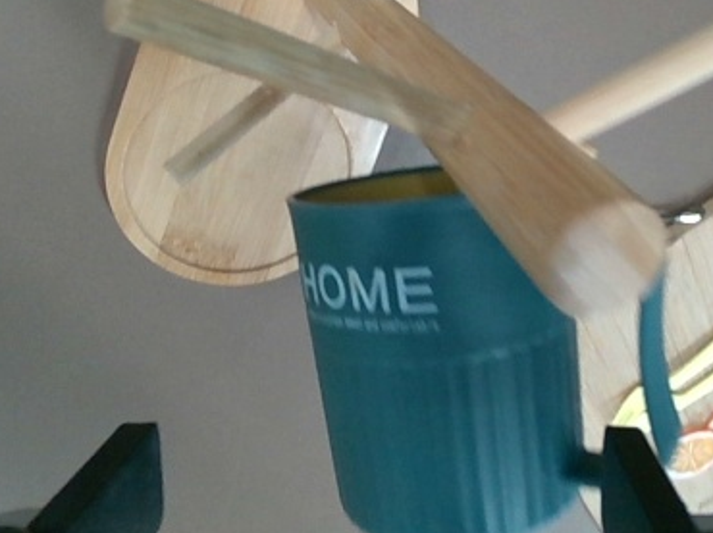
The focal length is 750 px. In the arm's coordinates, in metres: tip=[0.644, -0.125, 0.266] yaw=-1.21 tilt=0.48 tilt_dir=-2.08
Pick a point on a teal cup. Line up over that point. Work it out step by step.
Teal cup: at (440, 383)
Spot straight below the gripper: (344, 373)
Offset right in the image ≈ 0.020 m
Offset up in the image ≈ 0.003 m
Image right, in the arm's axes = (cos(yaw), sin(yaw)) = (cos(-1.21), sin(-1.21)) = (0.353, -0.936)
Image up, in the arm's axes = (-sin(yaw), cos(yaw)) = (0.936, 0.353)
Move = offset right × image right + offset up × image up = 0.020 × (0.353, -0.936) + 0.003 × (0.936, 0.353) = (0.010, -0.018) m
New position = tip + move = (0.644, -0.125) + (0.010, -0.018) = (0.654, -0.143) m
Length of the move = √(0.010² + (-0.018)²) = 0.021 m
Lined up already (within 0.02 m)? 0.021 ≥ 0.02, so no
